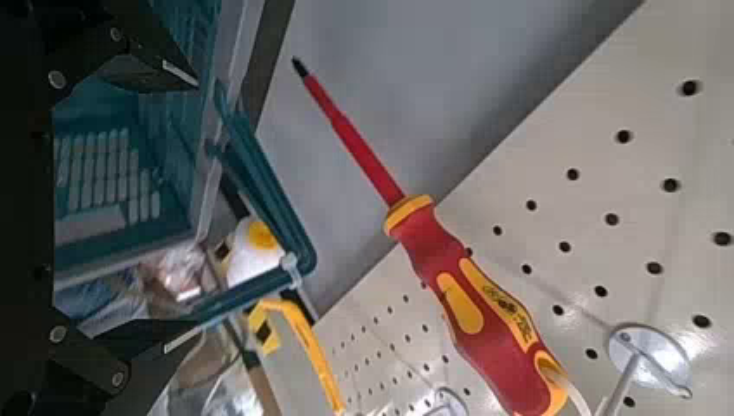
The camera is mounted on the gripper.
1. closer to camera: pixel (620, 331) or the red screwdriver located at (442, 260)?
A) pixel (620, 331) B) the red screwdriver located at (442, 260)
B
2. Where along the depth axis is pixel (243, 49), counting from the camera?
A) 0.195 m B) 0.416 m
A
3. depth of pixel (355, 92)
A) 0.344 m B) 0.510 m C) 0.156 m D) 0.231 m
A
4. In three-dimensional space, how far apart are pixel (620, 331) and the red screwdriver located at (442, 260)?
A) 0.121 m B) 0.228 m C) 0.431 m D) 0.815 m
A
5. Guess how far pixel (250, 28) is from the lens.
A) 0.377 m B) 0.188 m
B
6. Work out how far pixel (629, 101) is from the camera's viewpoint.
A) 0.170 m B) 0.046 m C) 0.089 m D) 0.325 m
A
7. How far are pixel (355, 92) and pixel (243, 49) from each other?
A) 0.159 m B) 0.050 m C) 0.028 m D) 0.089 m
A
